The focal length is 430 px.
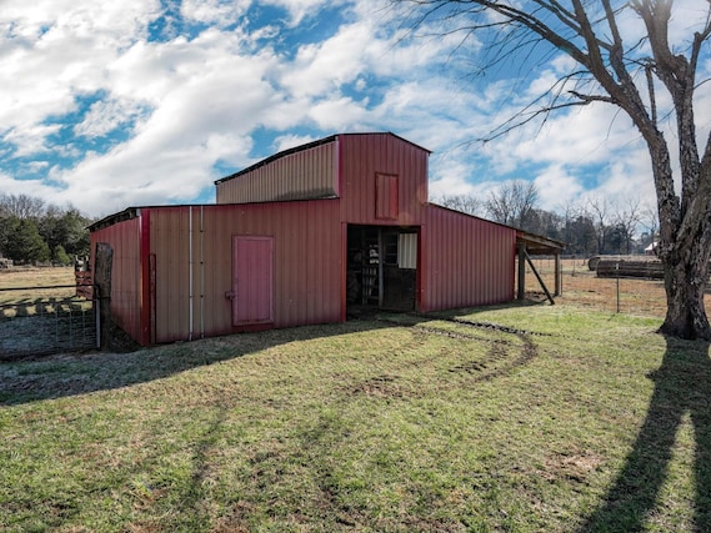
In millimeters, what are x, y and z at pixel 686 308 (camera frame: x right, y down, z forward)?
(6041, 773, 7809)

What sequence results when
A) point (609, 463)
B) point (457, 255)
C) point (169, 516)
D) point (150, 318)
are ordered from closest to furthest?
point (169, 516) < point (609, 463) < point (150, 318) < point (457, 255)

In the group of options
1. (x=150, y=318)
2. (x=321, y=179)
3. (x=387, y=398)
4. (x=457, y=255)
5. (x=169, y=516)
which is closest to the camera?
(x=169, y=516)

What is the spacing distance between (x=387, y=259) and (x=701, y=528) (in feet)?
34.2

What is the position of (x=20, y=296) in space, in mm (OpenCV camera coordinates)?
(-11676, 1043, 15177)

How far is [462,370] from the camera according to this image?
5.82 meters

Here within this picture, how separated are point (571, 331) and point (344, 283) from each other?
4842 mm

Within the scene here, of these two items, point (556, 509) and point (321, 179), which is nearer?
point (556, 509)

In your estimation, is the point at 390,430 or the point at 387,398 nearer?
the point at 390,430

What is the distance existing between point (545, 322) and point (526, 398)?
5.42 metres

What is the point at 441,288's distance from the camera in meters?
12.0

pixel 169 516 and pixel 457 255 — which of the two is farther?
pixel 457 255

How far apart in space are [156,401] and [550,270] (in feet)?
109

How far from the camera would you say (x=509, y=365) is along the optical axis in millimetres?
6064

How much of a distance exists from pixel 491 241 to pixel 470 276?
1509 mm

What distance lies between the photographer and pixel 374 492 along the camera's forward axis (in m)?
2.86

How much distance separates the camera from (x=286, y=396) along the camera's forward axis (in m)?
4.75

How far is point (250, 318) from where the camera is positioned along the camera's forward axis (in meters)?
8.52

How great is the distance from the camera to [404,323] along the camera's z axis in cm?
966

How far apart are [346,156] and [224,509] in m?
8.35

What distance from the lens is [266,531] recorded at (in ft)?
8.17

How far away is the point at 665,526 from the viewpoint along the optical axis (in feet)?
8.31

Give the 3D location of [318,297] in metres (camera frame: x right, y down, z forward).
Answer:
(-0.83, 0.69, 9.59)
